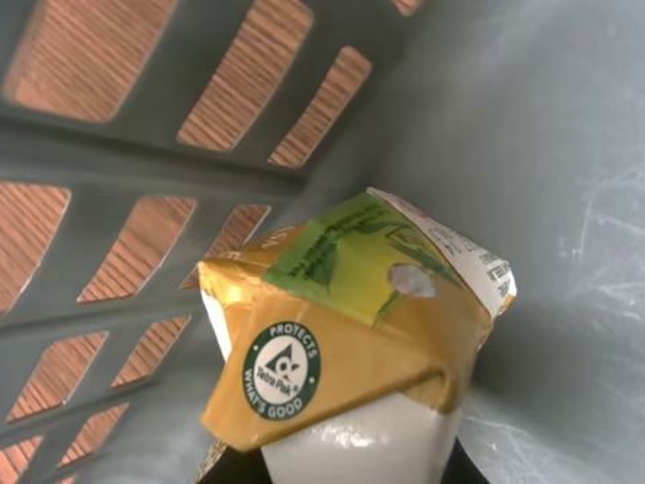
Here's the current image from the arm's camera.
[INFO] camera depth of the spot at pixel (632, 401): 0.090 meters
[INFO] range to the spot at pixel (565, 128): 0.092 meters
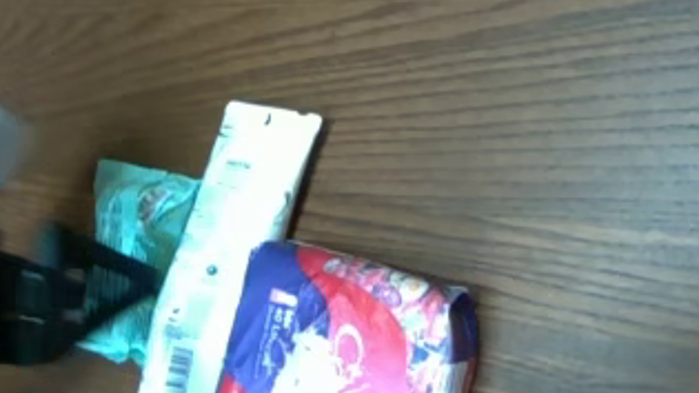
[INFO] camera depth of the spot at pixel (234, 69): 0.470 meters
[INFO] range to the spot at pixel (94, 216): 0.482 meters
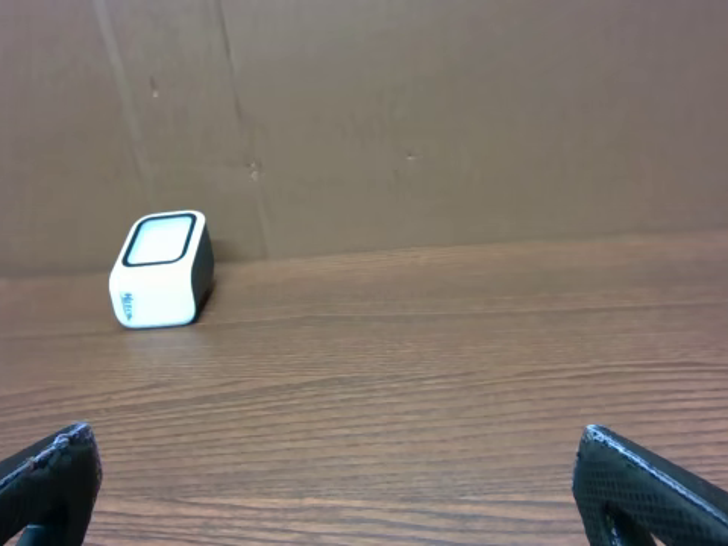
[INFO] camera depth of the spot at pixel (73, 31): 0.544 meters
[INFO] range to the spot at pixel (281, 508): 0.300 meters
